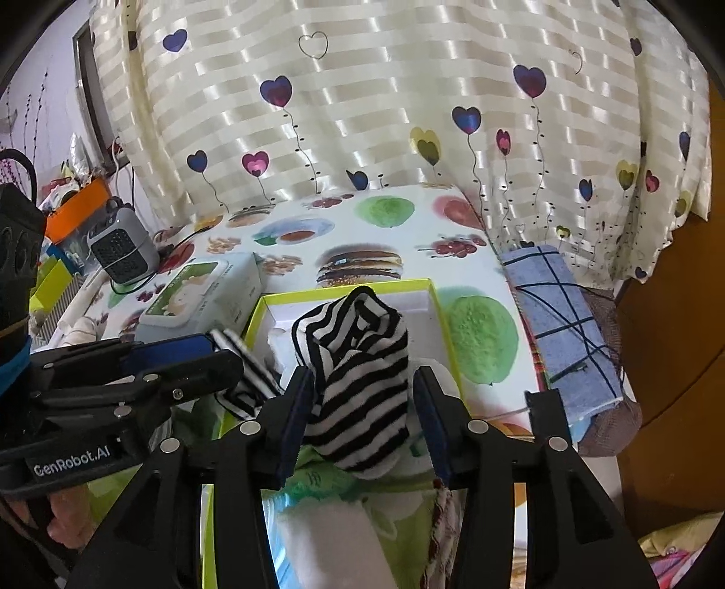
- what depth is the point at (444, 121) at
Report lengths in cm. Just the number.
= 36.5
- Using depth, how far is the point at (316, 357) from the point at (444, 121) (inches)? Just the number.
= 16.7
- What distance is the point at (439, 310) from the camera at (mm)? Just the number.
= 205
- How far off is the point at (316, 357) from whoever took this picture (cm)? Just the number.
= 13.5
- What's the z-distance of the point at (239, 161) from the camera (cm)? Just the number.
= 43.8
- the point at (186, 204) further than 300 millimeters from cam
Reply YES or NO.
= YES.
